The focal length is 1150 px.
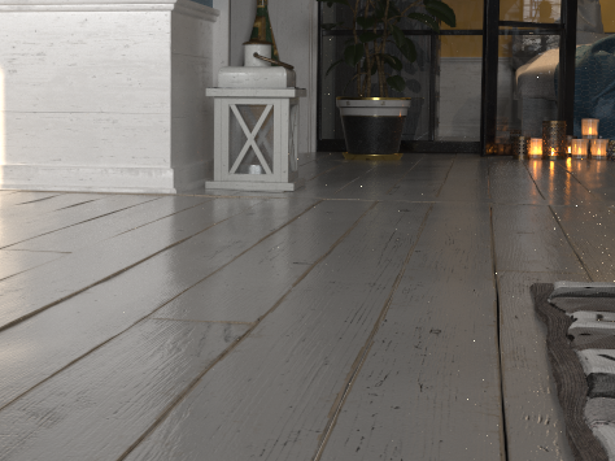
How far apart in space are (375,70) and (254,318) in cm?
422

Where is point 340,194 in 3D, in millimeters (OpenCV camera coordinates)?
(100, -112, 3526)

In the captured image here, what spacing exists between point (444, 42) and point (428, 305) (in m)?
4.54

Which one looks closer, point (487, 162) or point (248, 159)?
point (248, 159)

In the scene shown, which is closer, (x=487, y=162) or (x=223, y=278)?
(x=223, y=278)

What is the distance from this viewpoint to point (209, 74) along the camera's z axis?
395cm

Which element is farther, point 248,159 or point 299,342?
point 248,159

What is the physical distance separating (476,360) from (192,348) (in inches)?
13.2

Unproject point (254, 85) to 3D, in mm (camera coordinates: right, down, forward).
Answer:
(-168, -462, 3635)

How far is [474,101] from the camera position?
6.07 meters

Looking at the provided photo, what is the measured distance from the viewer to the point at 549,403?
3.83 feet

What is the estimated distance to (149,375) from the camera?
1.24 m

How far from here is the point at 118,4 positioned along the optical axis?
3.44m

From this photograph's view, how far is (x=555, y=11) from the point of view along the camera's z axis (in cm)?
586

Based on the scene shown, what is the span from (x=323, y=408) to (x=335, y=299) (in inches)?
23.7

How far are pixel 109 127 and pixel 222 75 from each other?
16.1 inches

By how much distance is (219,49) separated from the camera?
13.1 feet

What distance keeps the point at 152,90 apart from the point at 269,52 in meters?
0.45

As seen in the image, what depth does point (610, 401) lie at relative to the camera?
108cm

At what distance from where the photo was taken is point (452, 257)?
217 centimetres

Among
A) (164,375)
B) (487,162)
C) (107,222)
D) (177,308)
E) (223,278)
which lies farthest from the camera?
(487,162)

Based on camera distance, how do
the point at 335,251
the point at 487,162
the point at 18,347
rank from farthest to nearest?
1. the point at 487,162
2. the point at 335,251
3. the point at 18,347

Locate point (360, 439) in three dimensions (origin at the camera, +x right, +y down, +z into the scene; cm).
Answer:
(5, 18, 102)
